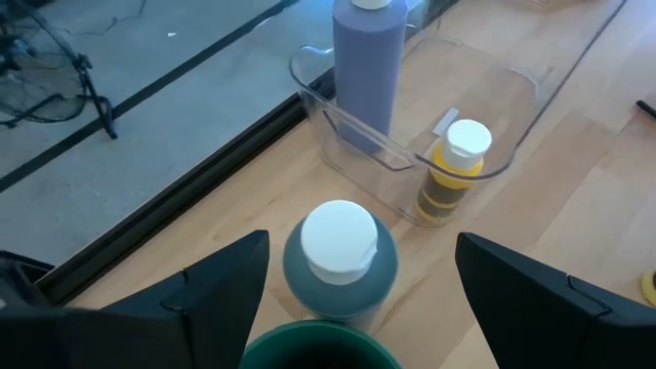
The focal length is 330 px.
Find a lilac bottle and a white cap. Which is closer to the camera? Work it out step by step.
Lilac bottle: at (370, 21), depth ≈ 20.7 cm
White cap: at (338, 229), depth ≈ 11.9 cm
Comparison: 11.9 < 20.7
Answer: white cap
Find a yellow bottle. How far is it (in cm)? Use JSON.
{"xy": [463, 145], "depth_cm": 20.5}
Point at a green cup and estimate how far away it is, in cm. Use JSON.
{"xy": [309, 343], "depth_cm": 15.6}
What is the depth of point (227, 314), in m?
0.076
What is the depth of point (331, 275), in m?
0.118
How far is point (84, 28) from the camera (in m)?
1.799
